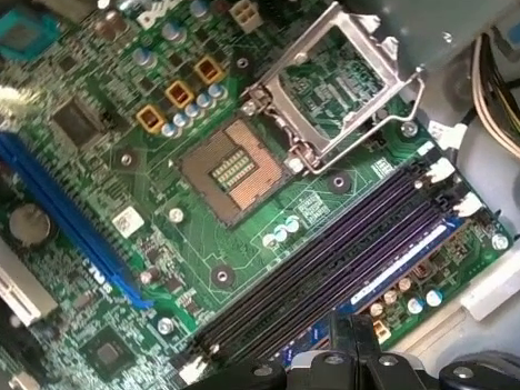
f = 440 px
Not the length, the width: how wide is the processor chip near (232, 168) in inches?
1.5
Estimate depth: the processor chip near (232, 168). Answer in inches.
8.5
